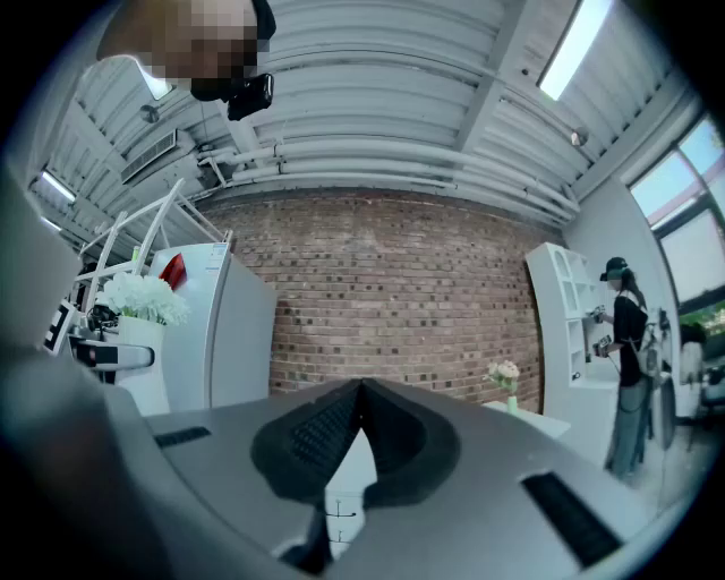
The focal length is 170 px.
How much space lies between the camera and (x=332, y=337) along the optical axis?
3.432 feet

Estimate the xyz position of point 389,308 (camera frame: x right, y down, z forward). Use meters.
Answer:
(0.166, 0.122, 1.119)

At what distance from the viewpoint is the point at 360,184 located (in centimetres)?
146.3

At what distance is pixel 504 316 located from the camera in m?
1.14

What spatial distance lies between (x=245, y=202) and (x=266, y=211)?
32.9 cm

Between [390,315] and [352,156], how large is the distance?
1.28m

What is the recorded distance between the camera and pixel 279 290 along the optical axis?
1117mm

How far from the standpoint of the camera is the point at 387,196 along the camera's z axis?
1.43 meters

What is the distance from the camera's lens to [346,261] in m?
1.21

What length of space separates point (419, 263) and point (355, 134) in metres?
1.27

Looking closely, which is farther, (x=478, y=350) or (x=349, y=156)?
(x=349, y=156)

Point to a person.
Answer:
(627, 364)

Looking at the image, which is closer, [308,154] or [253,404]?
[253,404]

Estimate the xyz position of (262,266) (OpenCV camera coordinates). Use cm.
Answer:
(-76.2, -17.6, 116.4)

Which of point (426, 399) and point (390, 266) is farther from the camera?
point (390, 266)

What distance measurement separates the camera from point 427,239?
4.285 ft

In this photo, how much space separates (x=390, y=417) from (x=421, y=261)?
50.09 inches

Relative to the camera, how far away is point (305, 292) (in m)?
1.12
